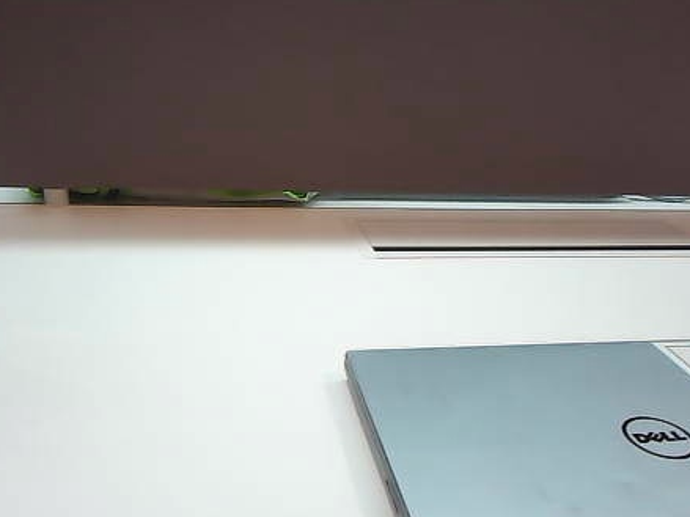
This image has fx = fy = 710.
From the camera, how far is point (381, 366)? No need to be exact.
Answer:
roughly 46 cm
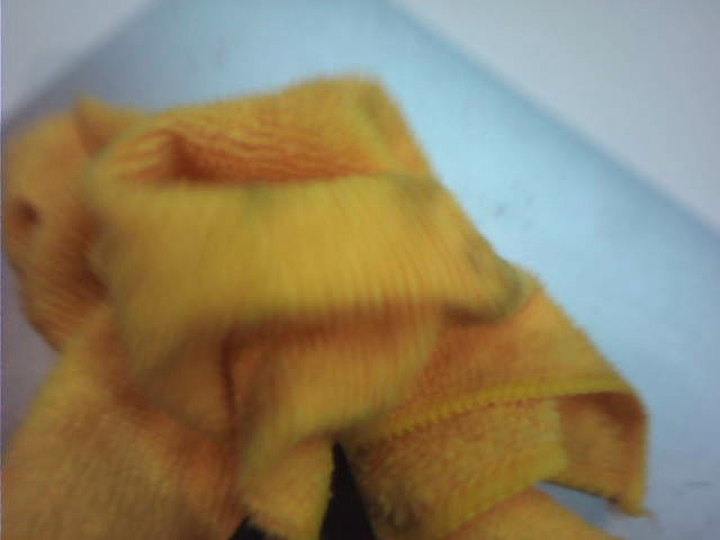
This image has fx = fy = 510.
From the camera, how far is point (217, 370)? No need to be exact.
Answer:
roughly 11 cm
